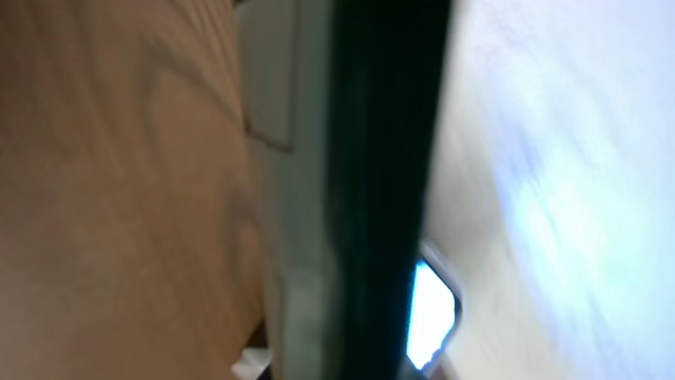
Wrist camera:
- the point at (252, 127) depth estimate: 26.1 centimetres
- the point at (546, 195) range from camera: 20.1 centimetres
- line length the point at (465, 229) to the point at (531, 96): 10.5 centimetres
- farther item, the point at (30, 188) vs the point at (465, 229): The point at (465, 229)
- sensor-to-point at (531, 96) distance: 18.4 centimetres
- sensor-to-point at (674, 276) distance: 17.4 centimetres
- depth reading for the point at (650, 214): 16.8 centimetres
